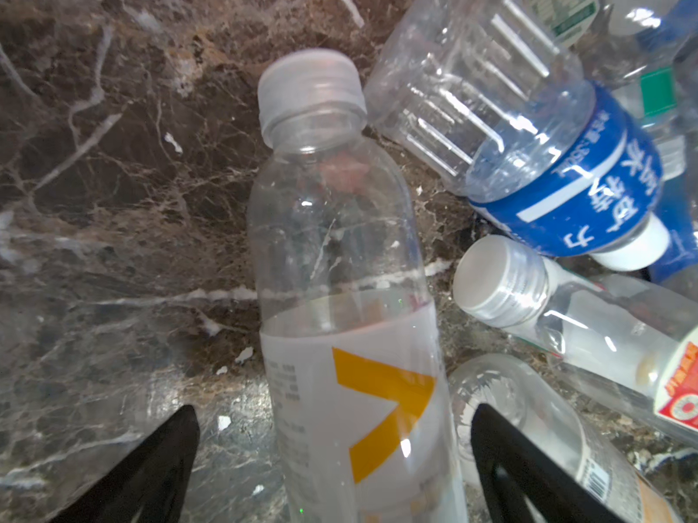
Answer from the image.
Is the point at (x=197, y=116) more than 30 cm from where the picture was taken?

no

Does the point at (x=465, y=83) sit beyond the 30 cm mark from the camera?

no

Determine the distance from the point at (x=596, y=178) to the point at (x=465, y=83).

6.1 cm

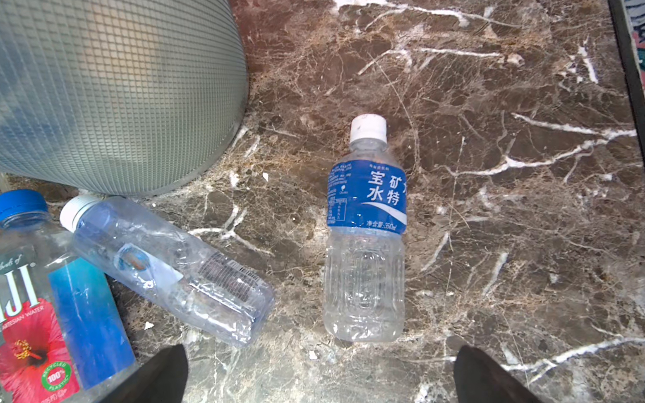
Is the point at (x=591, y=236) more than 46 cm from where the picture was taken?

no

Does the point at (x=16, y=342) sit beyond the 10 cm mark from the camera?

yes

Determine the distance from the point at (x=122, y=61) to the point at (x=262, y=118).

13.8 cm

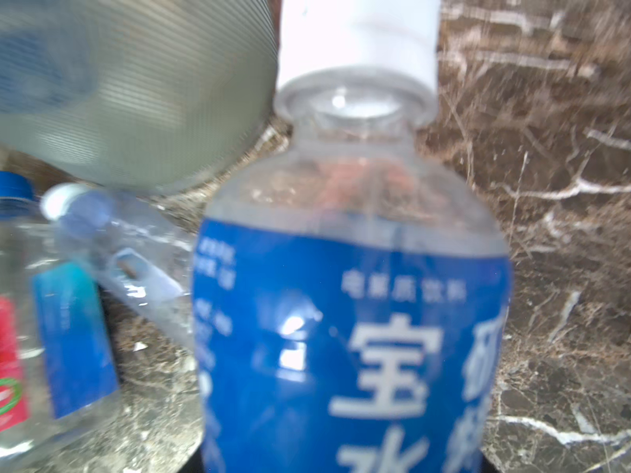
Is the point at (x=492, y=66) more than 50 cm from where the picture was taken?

no

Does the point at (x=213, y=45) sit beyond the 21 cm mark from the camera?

no

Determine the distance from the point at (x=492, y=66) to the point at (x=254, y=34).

20.4 cm

